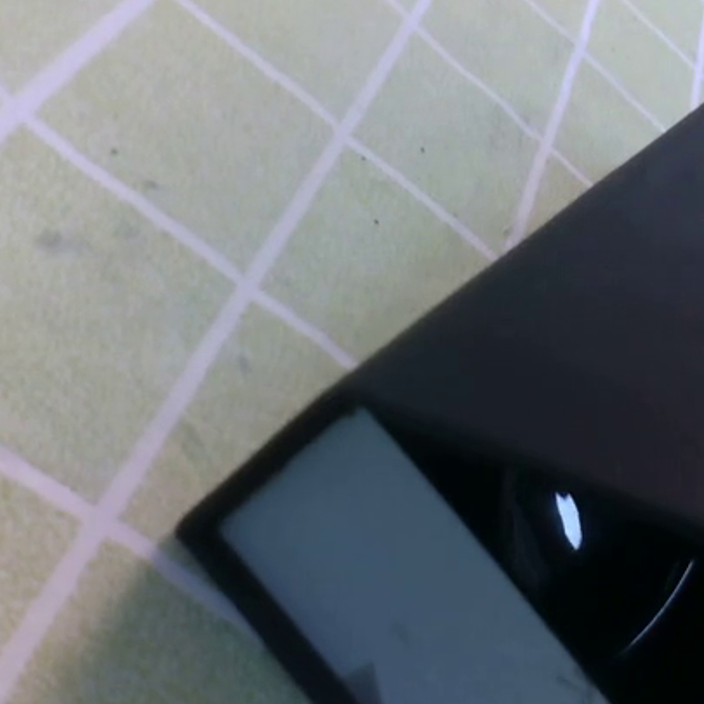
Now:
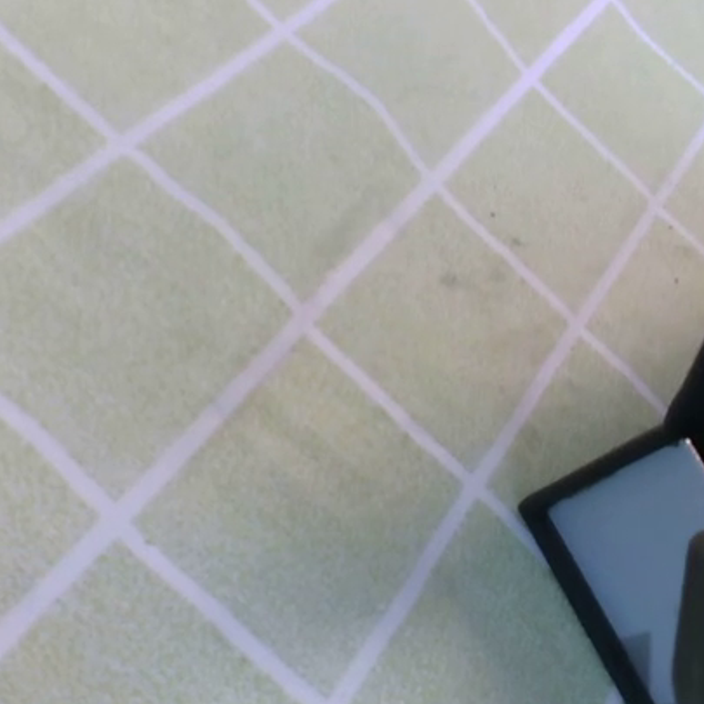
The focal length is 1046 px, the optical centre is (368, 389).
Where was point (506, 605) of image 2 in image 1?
[157, 687]
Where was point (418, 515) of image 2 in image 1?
[4, 581]
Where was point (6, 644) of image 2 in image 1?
out of view
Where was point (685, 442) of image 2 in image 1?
[363, 413]
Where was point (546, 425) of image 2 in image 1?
[209, 420]
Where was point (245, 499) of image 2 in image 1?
out of view
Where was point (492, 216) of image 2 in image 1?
[114, 153]
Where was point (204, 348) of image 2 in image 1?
out of view
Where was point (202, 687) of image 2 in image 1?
out of view
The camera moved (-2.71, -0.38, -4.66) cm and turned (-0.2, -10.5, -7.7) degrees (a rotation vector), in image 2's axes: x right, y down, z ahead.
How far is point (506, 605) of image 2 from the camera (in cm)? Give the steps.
Match in image 1: (157, 687)
Lens distortion: small
Corrected for the turn = (157, 687) rotated by (0.2, 10.5, 7.7) degrees = (314, 659)
Shift in x = 314 - 506 = -192 px
Pixels from centre = 314 - 368 = -54 px
Depth = (focal length · move right - pixels from centre · move ahead) / shift = (1046 · (-2.71) - (-54) · (-4.66)) / (-192) = (-2834.66 - 251.64) / (-192) = -3086.3 / (-192) = 16.1 cm
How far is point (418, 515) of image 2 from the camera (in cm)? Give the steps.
Match in image 1: (4, 581)
Lens distortion: small
Corrected for the turn = (4, 581) rotated by (0.2, 10.5, 7.7) degrees = (187, 533)
Shift in x = 187 - 418 = -231 px
Pixels from centre = 187 - 368 = -181 px
Depth = (focal length · move right - pixels from centre · move ahead) / shift = (1046 · (-2.71) - (-181) · (-4.66)) / (-231) = (-2834.66 - 843.46) / (-231) = -3678.12 / (-231) = 15.9 cm
